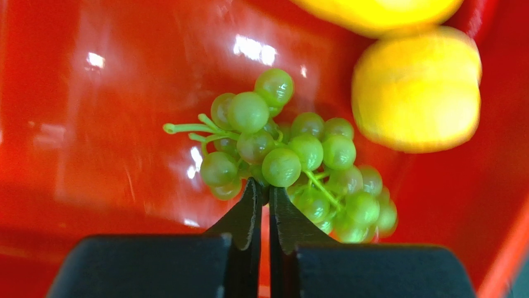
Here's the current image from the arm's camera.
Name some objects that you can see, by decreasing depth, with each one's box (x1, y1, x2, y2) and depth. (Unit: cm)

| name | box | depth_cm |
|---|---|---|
| red plastic tray | [0, 0, 529, 298] | 14.9 |
| yellow fruit | [352, 27, 481, 153] | 12.3 |

